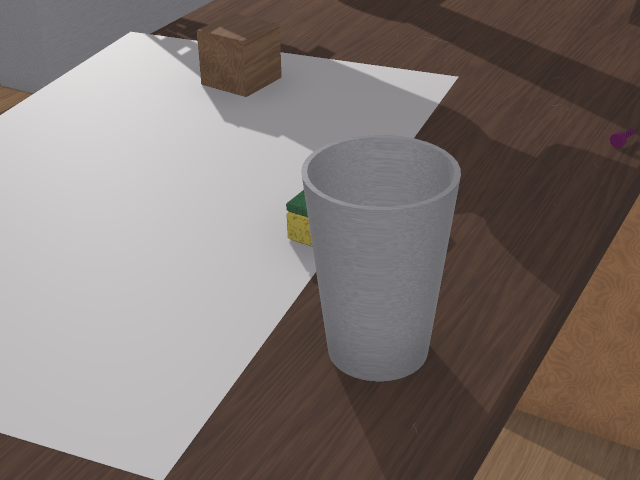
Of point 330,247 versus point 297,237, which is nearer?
point 330,247

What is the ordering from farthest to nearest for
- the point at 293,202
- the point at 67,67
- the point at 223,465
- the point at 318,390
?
the point at 67,67 → the point at 293,202 → the point at 318,390 → the point at 223,465

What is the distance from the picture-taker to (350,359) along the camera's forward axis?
546 millimetres

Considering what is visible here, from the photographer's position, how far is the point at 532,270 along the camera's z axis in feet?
2.094

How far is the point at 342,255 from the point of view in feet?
1.651

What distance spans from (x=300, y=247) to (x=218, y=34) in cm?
27.3

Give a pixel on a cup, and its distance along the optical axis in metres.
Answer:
(379, 248), 0.493 metres

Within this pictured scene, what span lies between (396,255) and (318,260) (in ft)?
0.156

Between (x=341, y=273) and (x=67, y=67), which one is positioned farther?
(x=67, y=67)

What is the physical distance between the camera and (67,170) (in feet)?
2.503

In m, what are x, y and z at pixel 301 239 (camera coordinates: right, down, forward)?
(-0.012, 0.000, 0.665)

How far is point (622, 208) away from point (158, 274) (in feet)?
1.085

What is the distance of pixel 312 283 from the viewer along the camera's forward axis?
0.630m

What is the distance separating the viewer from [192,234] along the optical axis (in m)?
0.682

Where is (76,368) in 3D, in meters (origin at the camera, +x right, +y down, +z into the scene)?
(-0.135, 0.071, 0.563)

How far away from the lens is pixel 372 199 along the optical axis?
560mm

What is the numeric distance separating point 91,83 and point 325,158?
43.2 centimetres

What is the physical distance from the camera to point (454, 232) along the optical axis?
67.8cm
